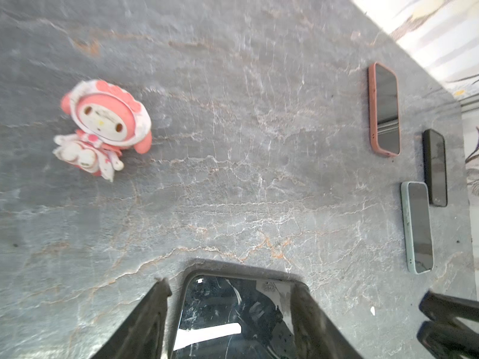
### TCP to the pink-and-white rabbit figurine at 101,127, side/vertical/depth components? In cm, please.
left by 8.2 cm, then up by 5.6 cm, then forward by 7.0 cm

